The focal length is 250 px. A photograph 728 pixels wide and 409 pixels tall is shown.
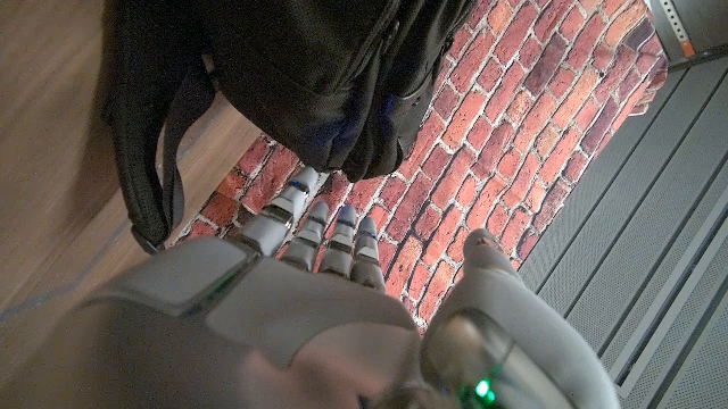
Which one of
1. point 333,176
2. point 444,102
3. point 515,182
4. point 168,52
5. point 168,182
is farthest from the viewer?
point 515,182

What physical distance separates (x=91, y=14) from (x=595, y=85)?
44.51 inches

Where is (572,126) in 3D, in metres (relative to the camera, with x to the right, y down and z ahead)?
(0.652, -0.256, 0.807)

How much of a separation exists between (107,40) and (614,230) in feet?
6.328

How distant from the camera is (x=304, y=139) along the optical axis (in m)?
0.207

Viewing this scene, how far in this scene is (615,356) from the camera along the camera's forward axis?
109.4 centimetres

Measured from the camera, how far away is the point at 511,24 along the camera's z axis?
0.730 metres

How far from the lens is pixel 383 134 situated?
21.7 cm

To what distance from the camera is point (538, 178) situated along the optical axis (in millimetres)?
806

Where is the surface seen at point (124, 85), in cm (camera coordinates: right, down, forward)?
(-16.4, -8.0, 17.1)

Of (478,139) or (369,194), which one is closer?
(369,194)

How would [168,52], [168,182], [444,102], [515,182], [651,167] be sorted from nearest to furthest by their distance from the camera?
[168,52] → [168,182] → [444,102] → [515,182] → [651,167]

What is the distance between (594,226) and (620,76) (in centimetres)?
93.4

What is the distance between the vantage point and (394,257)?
697 mm

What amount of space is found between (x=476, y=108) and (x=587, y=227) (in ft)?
4.172

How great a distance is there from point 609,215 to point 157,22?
1.964m

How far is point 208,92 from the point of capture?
225 mm

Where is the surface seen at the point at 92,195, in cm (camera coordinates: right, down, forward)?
(-26.3, -1.5, 24.1)

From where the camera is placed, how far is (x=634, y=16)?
0.804m

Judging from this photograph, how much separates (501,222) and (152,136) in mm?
835

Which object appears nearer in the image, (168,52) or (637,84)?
(168,52)

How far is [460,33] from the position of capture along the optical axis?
697mm

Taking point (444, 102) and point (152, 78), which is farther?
point (444, 102)
